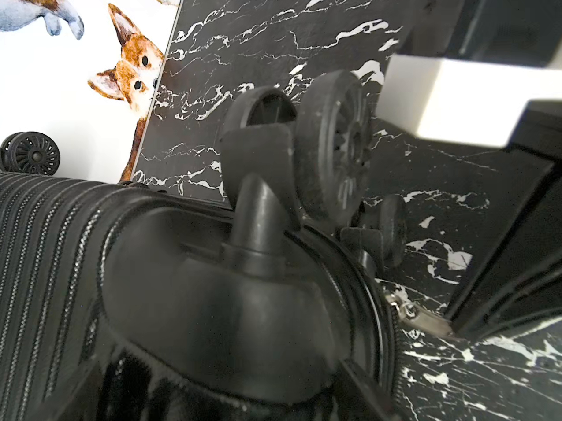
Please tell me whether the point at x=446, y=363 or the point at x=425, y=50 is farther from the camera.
The point at x=446, y=363.
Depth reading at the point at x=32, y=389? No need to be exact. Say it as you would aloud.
Ten centimetres.
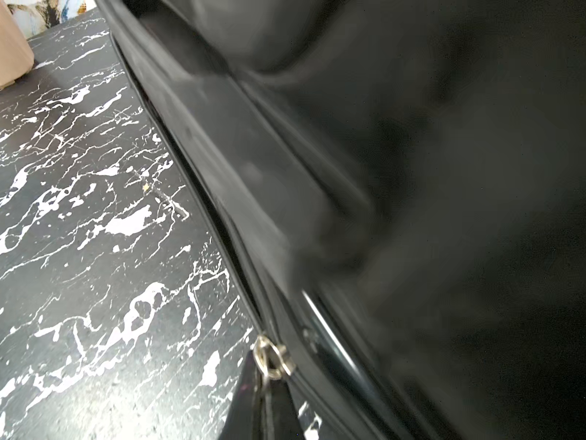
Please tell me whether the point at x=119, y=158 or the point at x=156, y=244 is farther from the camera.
The point at x=119, y=158.
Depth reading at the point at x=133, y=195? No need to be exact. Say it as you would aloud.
Twenty-three centimetres.
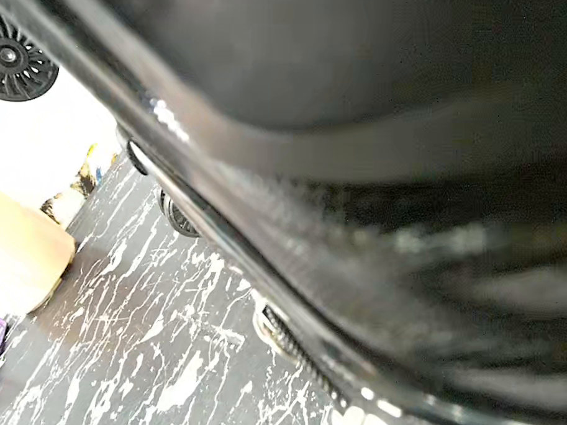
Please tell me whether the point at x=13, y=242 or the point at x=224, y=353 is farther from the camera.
The point at x=13, y=242.
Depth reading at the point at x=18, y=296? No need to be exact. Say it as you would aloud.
Fifty-six centimetres.
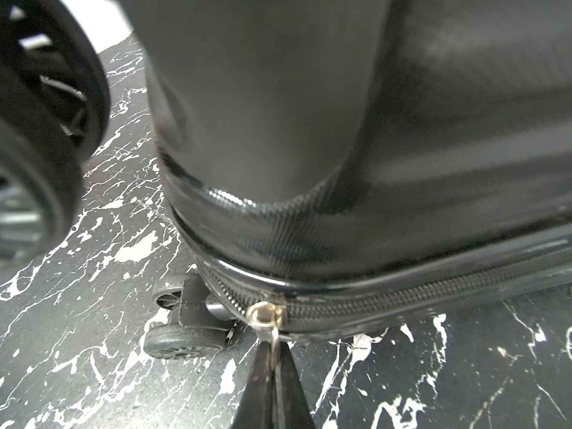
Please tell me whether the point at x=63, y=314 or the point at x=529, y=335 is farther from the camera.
The point at x=63, y=314.
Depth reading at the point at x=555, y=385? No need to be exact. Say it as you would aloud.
Sixteen centimetres.
